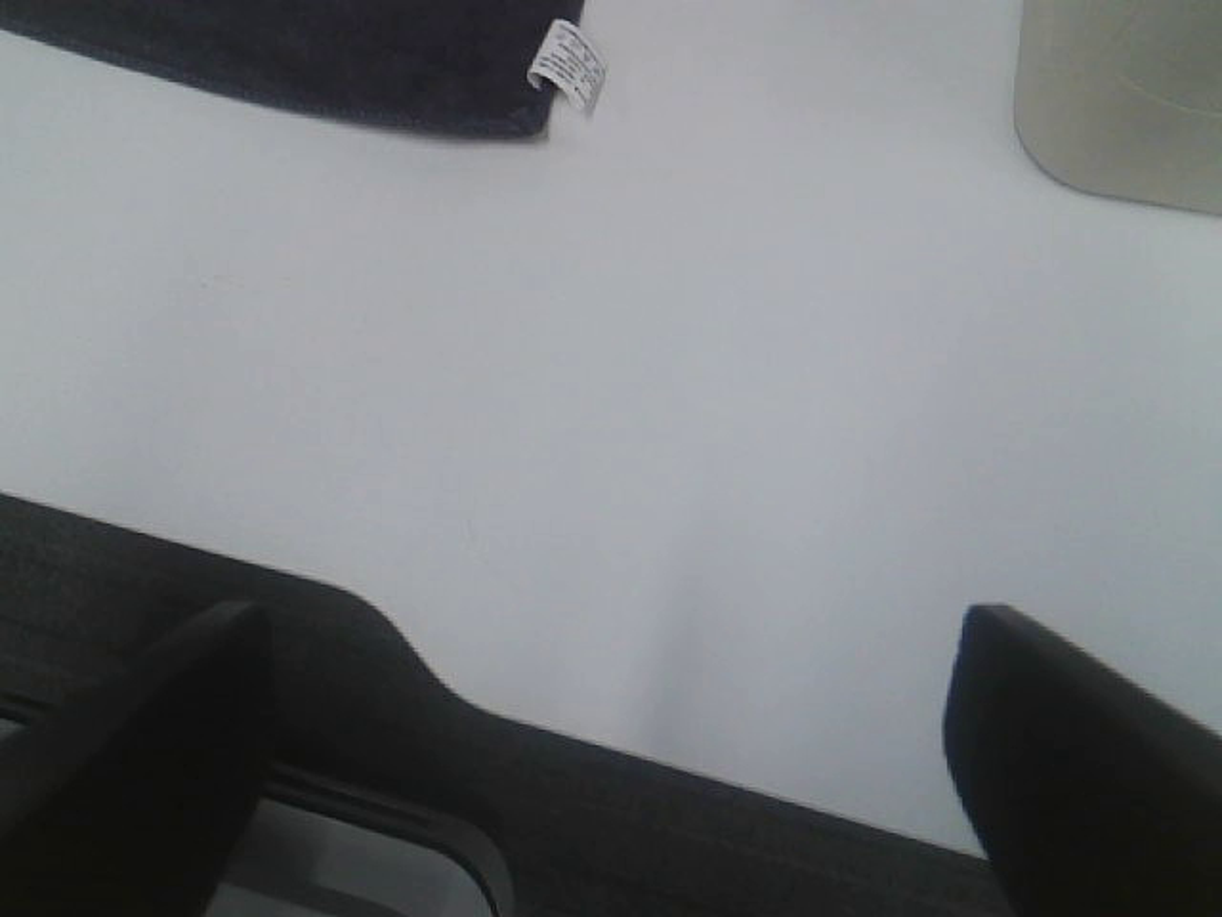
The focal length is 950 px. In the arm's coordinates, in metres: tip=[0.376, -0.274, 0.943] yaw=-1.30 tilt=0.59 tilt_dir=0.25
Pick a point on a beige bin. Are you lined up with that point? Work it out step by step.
Beige bin: pixel (1093, 125)
Going straight down, the gripper lands at: (588, 654)
Error right in the picture ≈ 0.159 m
Error up in the picture ≈ 0.164 m
Picture right, in the arm's axes = (cos(yaw), sin(yaw)) = (cos(-1.30), sin(-1.30)) = (0.267, -0.964)
Picture up, in the arm's axes = (-sin(yaw), cos(yaw)) = (0.964, 0.267)
Move = error right × picture right + error up × picture up = 0.159 × (0.267, -0.964) + 0.164 × (0.964, 0.267) = (0.201, -0.109) m
New position = tip + move = (0.376, -0.274) + (0.201, -0.109) = (0.577, -0.383) m
Length of the move = √(0.201² + (-0.109)²) = 0.229 m
Lined up (within 0.02 m)? 0.229 ≥ 0.02, so no
